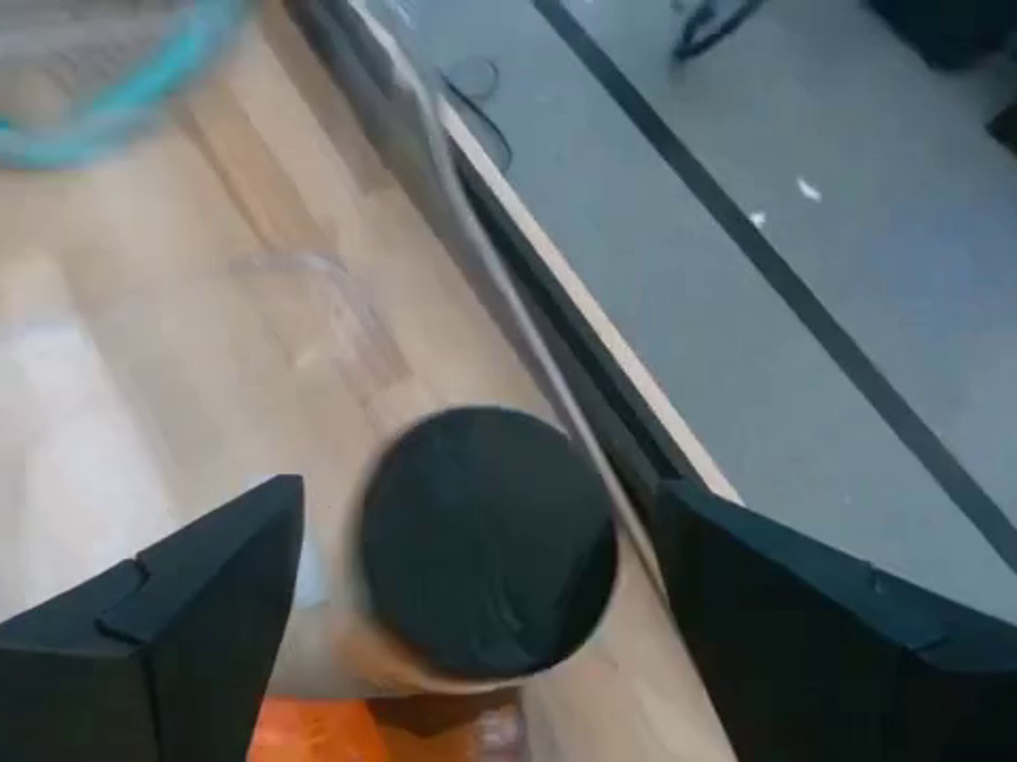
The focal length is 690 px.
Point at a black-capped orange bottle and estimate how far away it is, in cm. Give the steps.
Position in the image: (484, 555)
Endpoints: (444, 411), (444, 693)
Apparent span = 693 - 411 = 282 px
Actual span ≈ 4.5 cm
Distance from the camera = focal length × actual span / apparent span = 690 × 4.5 / 282 = 11.0 cm
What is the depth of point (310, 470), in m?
0.226
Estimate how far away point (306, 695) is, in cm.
18.3
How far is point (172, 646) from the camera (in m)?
0.064
